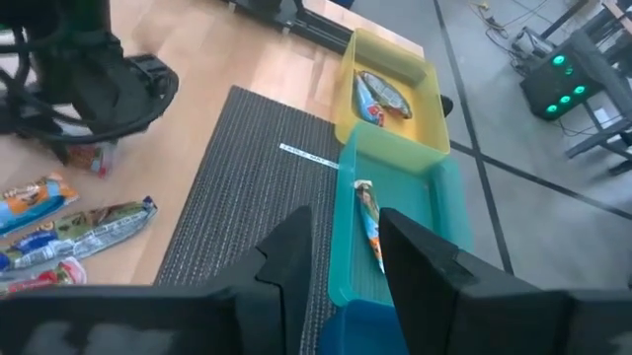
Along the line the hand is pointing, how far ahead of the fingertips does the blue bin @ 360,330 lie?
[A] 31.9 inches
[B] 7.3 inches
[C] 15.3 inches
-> B
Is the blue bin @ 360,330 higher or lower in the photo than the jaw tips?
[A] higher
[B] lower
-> B
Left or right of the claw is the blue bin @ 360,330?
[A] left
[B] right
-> B
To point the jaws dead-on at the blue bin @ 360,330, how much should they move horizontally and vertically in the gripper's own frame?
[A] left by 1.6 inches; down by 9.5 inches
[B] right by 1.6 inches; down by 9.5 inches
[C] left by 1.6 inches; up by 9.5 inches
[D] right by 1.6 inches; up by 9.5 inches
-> B
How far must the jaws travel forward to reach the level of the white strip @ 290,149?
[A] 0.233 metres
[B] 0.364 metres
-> B
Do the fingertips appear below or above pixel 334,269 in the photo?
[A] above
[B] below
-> A
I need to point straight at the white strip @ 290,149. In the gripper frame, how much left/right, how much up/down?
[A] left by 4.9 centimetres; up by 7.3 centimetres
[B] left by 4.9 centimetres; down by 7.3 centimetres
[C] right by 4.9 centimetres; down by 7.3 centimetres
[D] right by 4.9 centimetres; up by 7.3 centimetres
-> B
